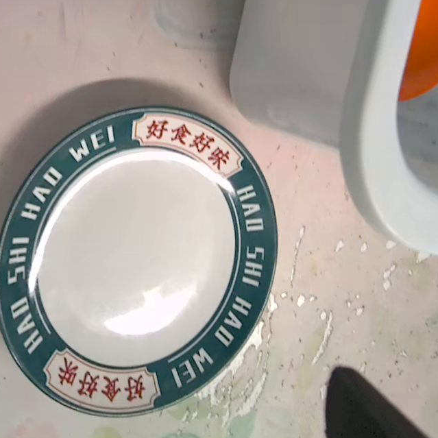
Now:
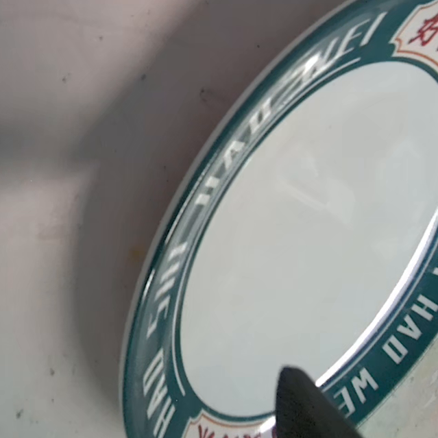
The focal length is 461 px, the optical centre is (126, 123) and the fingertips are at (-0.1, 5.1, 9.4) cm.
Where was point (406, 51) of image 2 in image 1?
[150, 142]
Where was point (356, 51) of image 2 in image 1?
[109, 144]
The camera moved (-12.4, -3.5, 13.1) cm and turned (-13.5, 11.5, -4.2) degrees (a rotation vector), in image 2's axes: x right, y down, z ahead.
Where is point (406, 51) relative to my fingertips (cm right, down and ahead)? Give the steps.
Match in image 1: (150, 142)
Lens distortion: small
With the camera's turn undone = (150, 142) rotated by (13.5, -11.5, 4.2) degrees = (59, 30)
Disparity in x = 59 - 406 = -347 px
Pixels from centre = 59 - 126 = -67 px
Depth = (focal length · move right - pixels from centre · move ahead) / disparity = (461 · (-12.4) - (-67) · 13.1) / (-347) = (-5716.4 - (-877.7)) / (-347) = -4838.7 / (-347) = 13.9 cm
Right of the camera ≈ 8.5 cm
Down from the camera ≈ -2.0 cm
Offset = (right, down, depth) - fingertips = (8.5, -2.0, 13.9) - (-0.1, 5.1, 9.4) = (8.6, -7.1, 4.5) cm
Would closing now pinch that exact spot? no
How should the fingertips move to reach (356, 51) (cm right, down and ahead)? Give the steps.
Match in image 1: (109, 144)
Lens distortion: small
With the camera's turn undone = (109, 144) rotated by (13.5, -11.5, 4.2) degrees = (15, 28)
Disparity in x = 15 - 356 = -341 px
Pixels from centre = 15 - 126 = -111 px
Depth = (focal length · move right - pixels from centre · move ahead) / disparity = (461 · (-12.4) - (-111) · 13.1) / (-341) = (-5716.4 - (-1454.1)) / (-341) = -4262.3 / (-341) = 12.5 cm
Right of the camera = (x - centre x) · depth / focal length = (356 - 126) · 12.5 / 461 = 6.2 cm
Down from the camera = (y - centre y) · depth / focal length = (51 - 123) · 12.5 / 461 = -2.0 cm
Offset = (right, down, depth) - fingertips = (6.2, -2.0, 12.5) - (-0.1, 5.1, 9.4) = (6.3, -7.1, 3.1) cm
Would closing now pinch that exact spot? no
